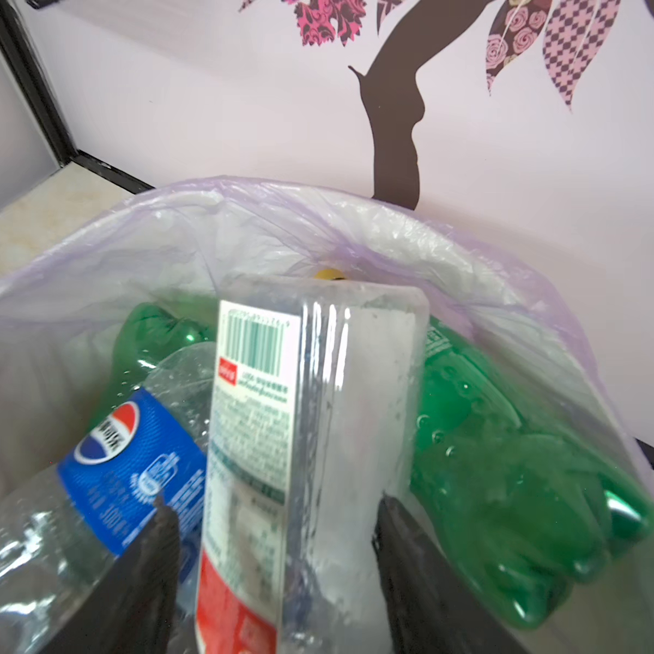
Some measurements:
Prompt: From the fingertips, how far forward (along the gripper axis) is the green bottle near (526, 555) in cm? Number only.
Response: 1.0

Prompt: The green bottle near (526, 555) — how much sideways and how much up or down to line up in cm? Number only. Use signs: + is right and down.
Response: 7.7, 2.7

